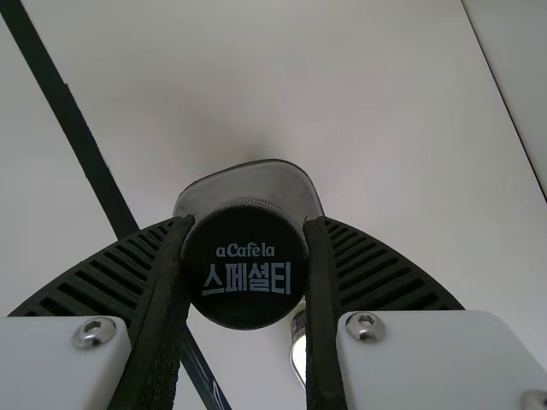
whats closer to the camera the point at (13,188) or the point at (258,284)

Comparing the point at (13,188) and the point at (258,284), the smaller distance from the camera belongs to the point at (258,284).

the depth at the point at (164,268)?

The camera depth at the point at (164,268) is 0.090 m.

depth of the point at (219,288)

The image puts the point at (219,288) at a depth of 0.097 m.

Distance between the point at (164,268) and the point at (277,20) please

The distance separating the point at (164,268) and the point at (277,20) is roughly 0.231 m.

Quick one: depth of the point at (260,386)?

From the lens, the point at (260,386) is about 0.275 m away.

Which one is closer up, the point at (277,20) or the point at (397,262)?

Of the point at (277,20) and the point at (397,262), the camera is closer to the point at (397,262).

